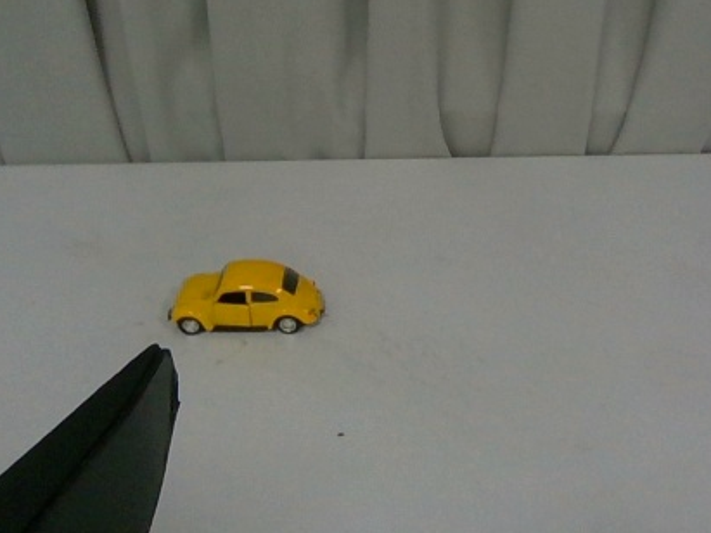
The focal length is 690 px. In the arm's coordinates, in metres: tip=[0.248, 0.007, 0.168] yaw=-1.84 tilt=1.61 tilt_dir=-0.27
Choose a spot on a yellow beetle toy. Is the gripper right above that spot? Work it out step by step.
Yellow beetle toy: at (248, 300)
Spot straight below the gripper: below the image
Offset right in the image ≈ -0.091 m
Offset up in the image ≈ 0.289 m
Image right, in the arm's axes = (cos(yaw), sin(yaw)) = (cos(-1.84), sin(-1.84)) = (-0.266, -0.964)
Image up, in the arm's axes = (-sin(yaw), cos(yaw)) = (0.964, -0.266)
Move = offset right * image right + offset up * image up = -0.091 * (-0.266, -0.964) + 0.289 * (0.964, -0.266) = (0.303, 0.011) m
Target = tip + move = (0.248, 0.007) + (0.303, 0.011) = (0.551, 0.018) m
Length of the move = sqrt(0.303^2 + 0.011^2) = 0.303 m
Lined up (within 0.02 m)? 0.303 >= 0.02, so no
